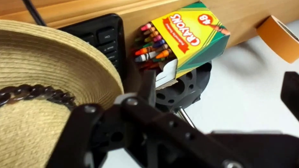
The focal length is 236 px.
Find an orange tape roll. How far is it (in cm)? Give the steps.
Pixel: (283, 39)
Edge pixels: (263, 21), (298, 58)
Size in the image = sqrt((298 - 263)^2 + (58 - 21)^2) = 51 px
Real size: about 12.1 cm
Depth = focal length * real size / size in the image = 236 * 12.1 / 51 = 56.0 cm
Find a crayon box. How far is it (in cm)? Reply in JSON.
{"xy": [187, 36], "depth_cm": 32.0}
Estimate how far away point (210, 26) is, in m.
0.333
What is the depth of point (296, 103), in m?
0.141
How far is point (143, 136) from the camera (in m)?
0.100
